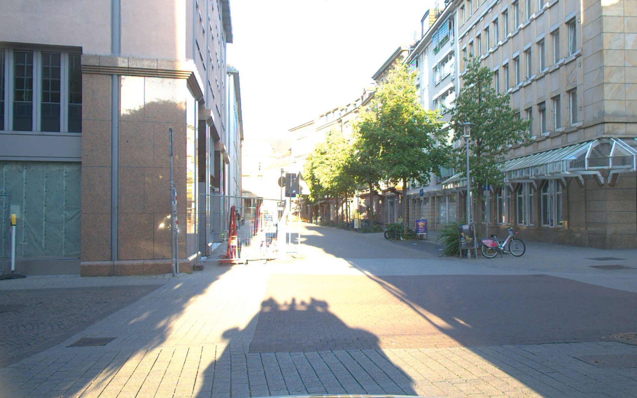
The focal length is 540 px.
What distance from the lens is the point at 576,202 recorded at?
23981 mm

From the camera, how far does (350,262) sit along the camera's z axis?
59.9 ft

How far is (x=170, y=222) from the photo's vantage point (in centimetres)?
1430

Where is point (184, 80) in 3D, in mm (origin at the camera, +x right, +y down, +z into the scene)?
(-3753, -2955, 14409)

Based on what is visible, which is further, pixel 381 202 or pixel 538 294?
pixel 381 202

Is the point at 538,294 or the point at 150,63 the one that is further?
the point at 150,63

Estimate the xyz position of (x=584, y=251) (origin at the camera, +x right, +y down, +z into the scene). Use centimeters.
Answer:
(1007, 205, 2071)

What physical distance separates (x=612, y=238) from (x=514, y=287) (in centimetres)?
1280

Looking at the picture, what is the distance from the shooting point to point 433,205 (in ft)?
157

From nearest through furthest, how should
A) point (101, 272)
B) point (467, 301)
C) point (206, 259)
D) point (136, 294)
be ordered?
point (467, 301) → point (136, 294) → point (101, 272) → point (206, 259)

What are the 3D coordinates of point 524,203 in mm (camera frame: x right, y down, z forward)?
(10975, 375, 29277)

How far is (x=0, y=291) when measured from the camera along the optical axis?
37.1 feet

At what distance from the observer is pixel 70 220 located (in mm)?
14148

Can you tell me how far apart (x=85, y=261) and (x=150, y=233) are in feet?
5.58

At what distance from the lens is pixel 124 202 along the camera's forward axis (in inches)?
551

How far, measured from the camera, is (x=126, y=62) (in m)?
14.0

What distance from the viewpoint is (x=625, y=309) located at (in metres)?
8.53

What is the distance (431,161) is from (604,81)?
44.8 feet

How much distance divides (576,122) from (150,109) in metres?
18.9

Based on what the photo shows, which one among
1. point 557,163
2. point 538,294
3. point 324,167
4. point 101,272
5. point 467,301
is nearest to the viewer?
point 467,301

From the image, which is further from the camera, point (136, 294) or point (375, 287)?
point (375, 287)

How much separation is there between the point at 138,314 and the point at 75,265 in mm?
6158

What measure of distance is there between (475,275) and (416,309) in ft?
19.1
